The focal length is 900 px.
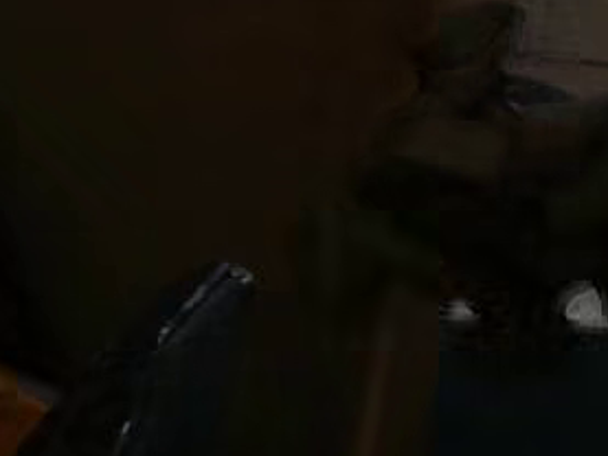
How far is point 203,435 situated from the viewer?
9.5 centimetres

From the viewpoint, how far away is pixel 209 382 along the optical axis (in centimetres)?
9.6

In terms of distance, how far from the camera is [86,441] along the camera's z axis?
8.0cm

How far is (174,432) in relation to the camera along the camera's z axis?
0.09m

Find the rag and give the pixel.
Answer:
(527, 198)
